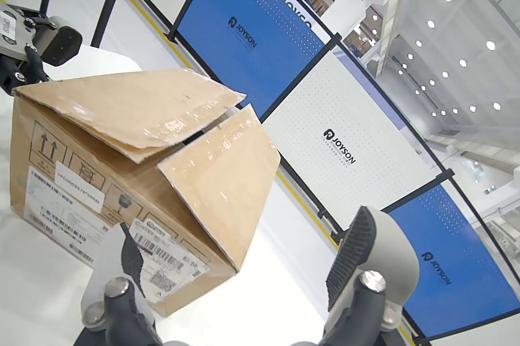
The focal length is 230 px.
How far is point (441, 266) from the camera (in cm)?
200.0
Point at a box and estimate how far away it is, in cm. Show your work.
Position in the image: (98, 152)
Opposite edges: (12, 117), (255, 229)
Apparent size = sqrt((255 - 12)^2 + (229 - 117)^2) = 268 px
Actual size: about 24.6 cm
Depth = focal length * actual size / apparent size = 230 * 24.6 / 268 = 21.1 cm
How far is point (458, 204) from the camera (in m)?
1.835
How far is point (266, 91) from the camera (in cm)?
225.8
